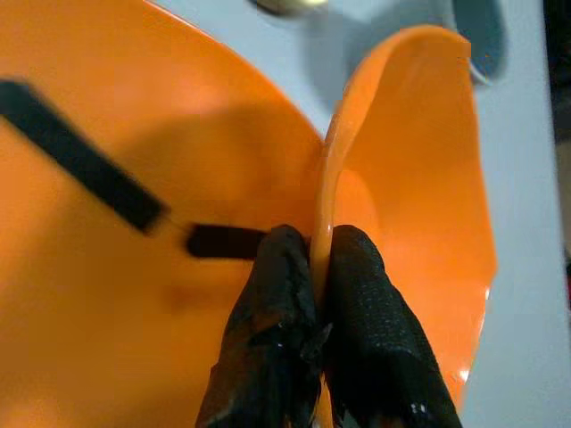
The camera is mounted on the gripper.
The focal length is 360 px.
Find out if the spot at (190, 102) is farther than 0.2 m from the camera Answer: nope
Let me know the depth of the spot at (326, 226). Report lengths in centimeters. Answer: I'd say 8.0 cm.
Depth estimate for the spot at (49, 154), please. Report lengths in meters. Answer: Around 0.129 m.
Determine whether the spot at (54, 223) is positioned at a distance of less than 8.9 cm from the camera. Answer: nope
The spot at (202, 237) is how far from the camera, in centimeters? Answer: Somewhere near 15.9 cm.
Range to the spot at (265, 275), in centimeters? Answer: Approximately 6.9 cm.
